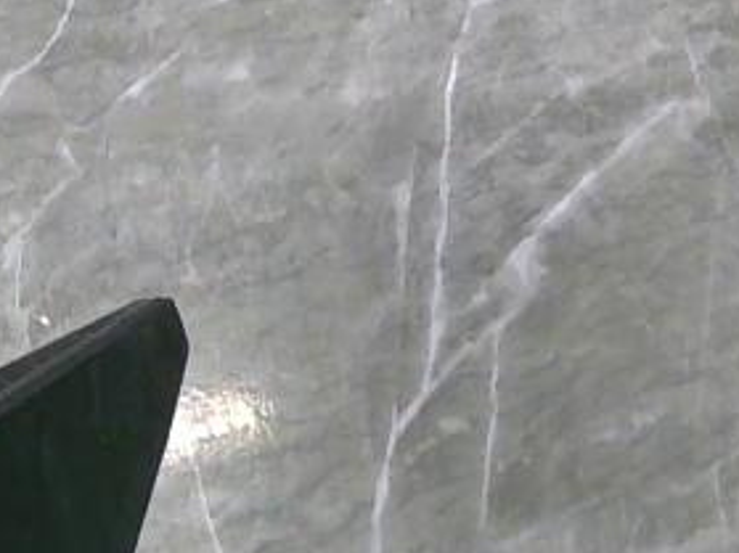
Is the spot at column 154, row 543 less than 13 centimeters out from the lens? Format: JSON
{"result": false}

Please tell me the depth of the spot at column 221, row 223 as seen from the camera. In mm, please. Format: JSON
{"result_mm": 323}

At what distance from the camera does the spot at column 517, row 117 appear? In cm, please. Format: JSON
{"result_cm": 34.1}

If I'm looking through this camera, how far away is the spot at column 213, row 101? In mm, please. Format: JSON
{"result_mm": 333}

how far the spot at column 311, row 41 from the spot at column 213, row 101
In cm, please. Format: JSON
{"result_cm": 3.8}

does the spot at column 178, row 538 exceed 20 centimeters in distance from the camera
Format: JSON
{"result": true}

